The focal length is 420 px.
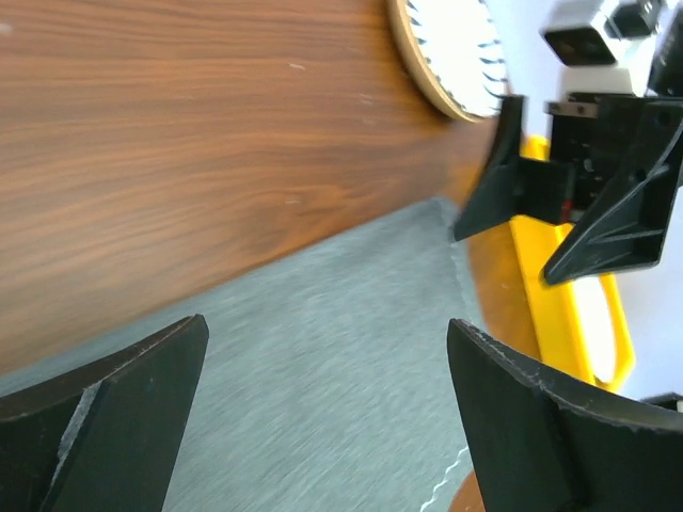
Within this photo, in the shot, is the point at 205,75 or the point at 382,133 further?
the point at 382,133

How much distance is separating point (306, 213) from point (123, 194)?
4.96 inches

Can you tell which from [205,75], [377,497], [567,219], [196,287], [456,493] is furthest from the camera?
[456,493]

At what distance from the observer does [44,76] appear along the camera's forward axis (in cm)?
20.0

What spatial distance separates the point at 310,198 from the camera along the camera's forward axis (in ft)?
1.025

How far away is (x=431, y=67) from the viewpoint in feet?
1.460

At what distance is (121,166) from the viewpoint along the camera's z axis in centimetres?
21.7

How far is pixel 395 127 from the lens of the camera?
1.379 ft

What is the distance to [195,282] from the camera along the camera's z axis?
0.767 ft

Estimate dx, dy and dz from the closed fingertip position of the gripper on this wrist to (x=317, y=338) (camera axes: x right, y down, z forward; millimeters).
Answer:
(-13, 31, 141)

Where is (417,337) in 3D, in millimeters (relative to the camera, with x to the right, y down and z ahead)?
(62, 70, 373)

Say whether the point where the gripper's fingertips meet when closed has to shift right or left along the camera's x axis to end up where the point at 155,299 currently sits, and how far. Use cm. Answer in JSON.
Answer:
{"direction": "left", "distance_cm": 9.3}

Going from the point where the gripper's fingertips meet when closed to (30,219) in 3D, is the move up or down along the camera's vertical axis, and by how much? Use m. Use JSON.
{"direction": "up", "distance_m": 0.042}

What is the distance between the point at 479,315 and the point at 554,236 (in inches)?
6.73

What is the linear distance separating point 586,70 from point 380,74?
20.3 cm

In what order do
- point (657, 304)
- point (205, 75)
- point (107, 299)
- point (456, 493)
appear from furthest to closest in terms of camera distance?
point (657, 304)
point (456, 493)
point (205, 75)
point (107, 299)

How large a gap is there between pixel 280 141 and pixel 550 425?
0.269 m

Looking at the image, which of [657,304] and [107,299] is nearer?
[107,299]

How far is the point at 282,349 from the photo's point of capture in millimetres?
266

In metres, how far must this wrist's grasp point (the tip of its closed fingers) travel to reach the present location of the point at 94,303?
0.122

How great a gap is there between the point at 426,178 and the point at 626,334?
512 mm

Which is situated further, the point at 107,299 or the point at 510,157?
the point at 510,157

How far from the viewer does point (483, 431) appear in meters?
0.110

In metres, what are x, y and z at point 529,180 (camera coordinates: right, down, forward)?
(0.146, -0.063, 0.333)

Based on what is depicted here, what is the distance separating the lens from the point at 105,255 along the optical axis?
0.203 m

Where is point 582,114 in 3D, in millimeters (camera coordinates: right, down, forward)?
(159, -99, 281)

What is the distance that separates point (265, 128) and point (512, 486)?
267mm
